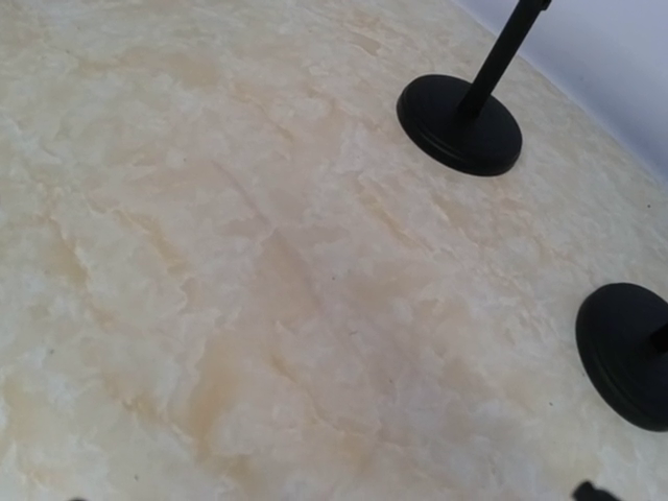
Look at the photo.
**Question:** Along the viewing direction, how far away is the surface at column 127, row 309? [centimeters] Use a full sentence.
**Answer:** The range from the camera to the surface at column 127, row 309 is 26.8 centimeters.

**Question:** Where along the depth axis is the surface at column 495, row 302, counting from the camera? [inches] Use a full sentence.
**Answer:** Along the camera's viewing axis, the surface at column 495, row 302 is 13.4 inches out.

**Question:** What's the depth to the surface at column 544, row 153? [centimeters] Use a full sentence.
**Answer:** Seen from the camera, the surface at column 544, row 153 lies at a depth of 46.1 centimeters.

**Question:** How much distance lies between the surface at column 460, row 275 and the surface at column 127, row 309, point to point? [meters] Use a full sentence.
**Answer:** The real-world distance between the surface at column 460, row 275 and the surface at column 127, row 309 is approximately 0.208 meters.

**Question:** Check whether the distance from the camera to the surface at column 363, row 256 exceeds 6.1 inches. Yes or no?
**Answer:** yes

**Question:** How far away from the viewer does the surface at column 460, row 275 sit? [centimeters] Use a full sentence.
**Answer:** The distance between the lens and the surface at column 460, row 275 is 34.6 centimeters.

